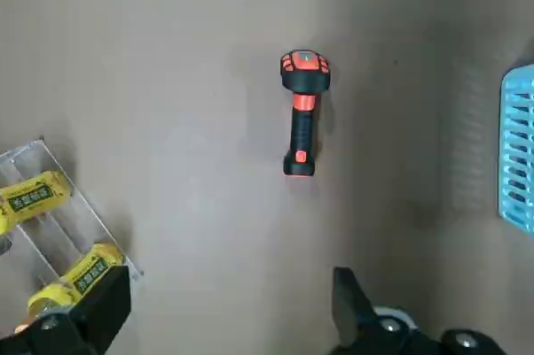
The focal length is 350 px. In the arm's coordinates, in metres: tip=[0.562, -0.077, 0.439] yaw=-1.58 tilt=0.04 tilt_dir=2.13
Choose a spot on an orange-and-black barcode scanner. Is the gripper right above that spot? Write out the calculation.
Orange-and-black barcode scanner: pixel (306, 75)
Going straight down, the gripper lands at: (259, 152)
Gap right in the picture ≈ 0.068 m
Gap up in the picture ≈ 0.120 m
Picture right, in the arm's axes = (cos(yaw), sin(yaw)) = (cos(-1.58), sin(-1.58)) = (-0.009, -1.000)
Picture up, in the arm's axes = (-sin(yaw), cos(yaw)) = (1.000, -0.009)
Move = gap right · picture right + gap up · picture up = 0.068 · (-0.009, -1.000) + 0.120 · (1.000, -0.009) = (0.119, -0.069) m
Target = tip + move = (0.562, -0.077) + (0.119, -0.069) = (0.681, -0.146) m
Length of the move = √(0.119² + (-0.069)²) = 0.138 m
Lined up (within 0.02 m)? 0.138 ≥ 0.02, so no
